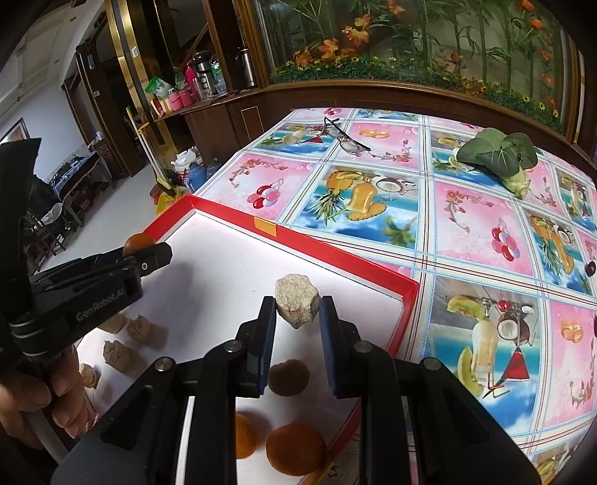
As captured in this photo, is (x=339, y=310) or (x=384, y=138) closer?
(x=339, y=310)

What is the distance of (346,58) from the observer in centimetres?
80.7

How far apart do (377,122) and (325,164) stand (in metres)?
0.158

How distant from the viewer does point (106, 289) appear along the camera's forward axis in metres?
0.075

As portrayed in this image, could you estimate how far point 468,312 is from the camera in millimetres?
134

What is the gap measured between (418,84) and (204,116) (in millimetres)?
1194

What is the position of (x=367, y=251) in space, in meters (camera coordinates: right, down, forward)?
(0.062, 0.004, 0.191)

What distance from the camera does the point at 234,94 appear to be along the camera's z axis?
1.089m

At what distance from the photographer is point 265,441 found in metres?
0.100

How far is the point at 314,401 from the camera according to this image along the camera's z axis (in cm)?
11.6

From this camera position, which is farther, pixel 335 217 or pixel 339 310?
pixel 335 217

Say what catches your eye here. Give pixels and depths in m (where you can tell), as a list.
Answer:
- tray [336,257]: 0.167 m
- orange [137,241]: 0.154 m
- leafy green vegetable [498,153]

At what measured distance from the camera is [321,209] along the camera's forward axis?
23.8cm

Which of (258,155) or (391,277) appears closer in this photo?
(391,277)

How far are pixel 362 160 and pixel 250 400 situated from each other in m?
0.301

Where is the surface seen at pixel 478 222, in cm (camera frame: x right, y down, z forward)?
(19.5, -2.6, 18.7)

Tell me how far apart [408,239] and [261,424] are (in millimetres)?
187

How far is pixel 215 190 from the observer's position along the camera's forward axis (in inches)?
11.39
